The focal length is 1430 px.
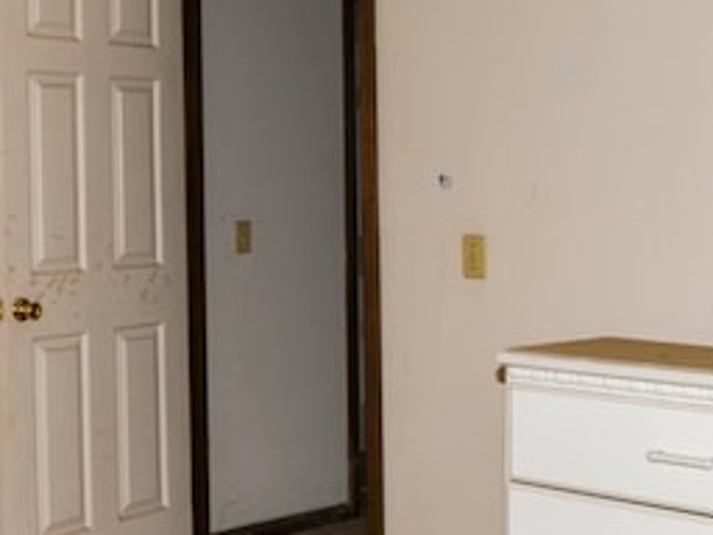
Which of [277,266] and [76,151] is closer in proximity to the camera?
[76,151]

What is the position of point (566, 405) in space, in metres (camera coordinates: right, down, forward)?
(0.38, 0.25, 2.67)

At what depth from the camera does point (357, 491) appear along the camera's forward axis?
17.6 feet

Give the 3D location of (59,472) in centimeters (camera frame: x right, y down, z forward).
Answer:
(-83, 57, 393)

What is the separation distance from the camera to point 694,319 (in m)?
3.25

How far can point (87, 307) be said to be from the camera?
402 cm

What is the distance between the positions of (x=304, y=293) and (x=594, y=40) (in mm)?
1956

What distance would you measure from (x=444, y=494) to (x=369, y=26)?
1249 mm

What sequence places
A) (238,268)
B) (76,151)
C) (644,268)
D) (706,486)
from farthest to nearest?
(238,268)
(76,151)
(644,268)
(706,486)

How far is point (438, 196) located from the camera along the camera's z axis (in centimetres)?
374

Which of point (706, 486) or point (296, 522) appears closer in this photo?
point (706, 486)

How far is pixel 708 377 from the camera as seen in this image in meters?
2.47

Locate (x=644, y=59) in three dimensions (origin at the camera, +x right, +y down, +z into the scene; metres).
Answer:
(0.63, -0.46, 3.34)

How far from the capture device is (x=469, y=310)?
3685 millimetres

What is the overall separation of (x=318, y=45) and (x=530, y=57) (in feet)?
5.85

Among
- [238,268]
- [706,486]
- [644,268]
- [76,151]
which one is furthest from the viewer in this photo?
[238,268]

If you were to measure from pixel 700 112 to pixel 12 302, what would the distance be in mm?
1789

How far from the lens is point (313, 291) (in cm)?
517

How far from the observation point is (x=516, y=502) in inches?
109

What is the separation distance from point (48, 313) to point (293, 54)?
162 centimetres

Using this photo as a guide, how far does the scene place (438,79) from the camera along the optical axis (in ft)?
12.2

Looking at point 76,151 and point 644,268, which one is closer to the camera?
point 644,268

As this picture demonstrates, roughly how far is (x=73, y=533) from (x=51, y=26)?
1.42 m
